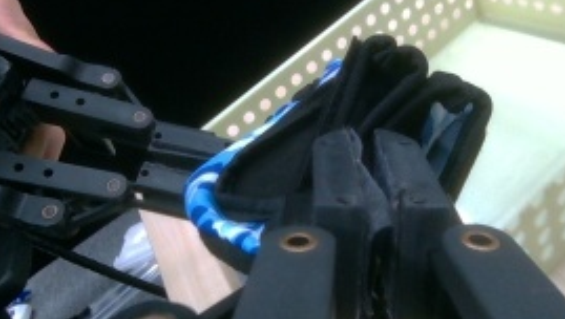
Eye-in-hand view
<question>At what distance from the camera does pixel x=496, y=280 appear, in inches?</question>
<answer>It's about 2.3 inches away.</answer>
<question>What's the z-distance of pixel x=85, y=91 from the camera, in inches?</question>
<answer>7.7 inches, roughly.</answer>
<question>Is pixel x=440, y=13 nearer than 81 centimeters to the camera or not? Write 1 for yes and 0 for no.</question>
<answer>1</answer>
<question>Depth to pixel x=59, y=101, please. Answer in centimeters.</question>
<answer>About 19.0 centimeters.</answer>
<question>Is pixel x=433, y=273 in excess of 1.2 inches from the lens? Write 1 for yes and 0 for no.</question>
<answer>1</answer>
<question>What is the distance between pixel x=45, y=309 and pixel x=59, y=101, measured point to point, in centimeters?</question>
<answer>My estimate is 160.8 centimeters.</answer>
